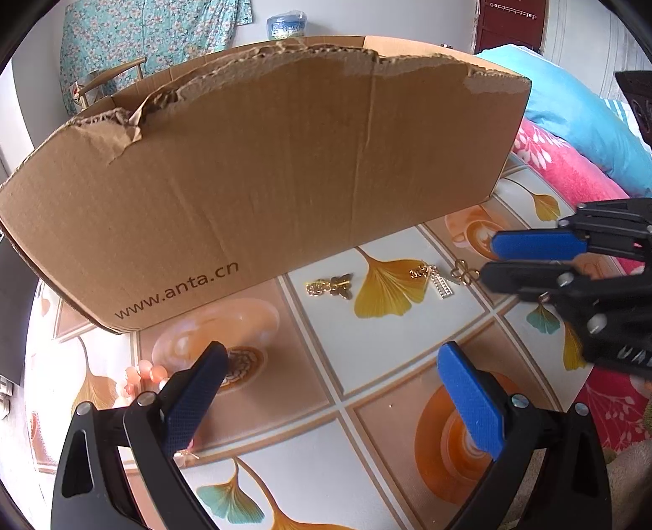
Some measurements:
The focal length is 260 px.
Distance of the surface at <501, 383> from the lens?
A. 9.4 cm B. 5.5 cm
A
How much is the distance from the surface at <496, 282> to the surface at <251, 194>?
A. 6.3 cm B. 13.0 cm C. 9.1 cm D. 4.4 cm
B
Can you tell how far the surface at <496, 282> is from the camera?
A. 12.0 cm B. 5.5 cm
A
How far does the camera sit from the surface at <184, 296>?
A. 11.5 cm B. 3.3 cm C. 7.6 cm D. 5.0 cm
A
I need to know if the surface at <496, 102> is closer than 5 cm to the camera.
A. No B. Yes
A
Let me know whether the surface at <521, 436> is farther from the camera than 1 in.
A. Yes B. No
A
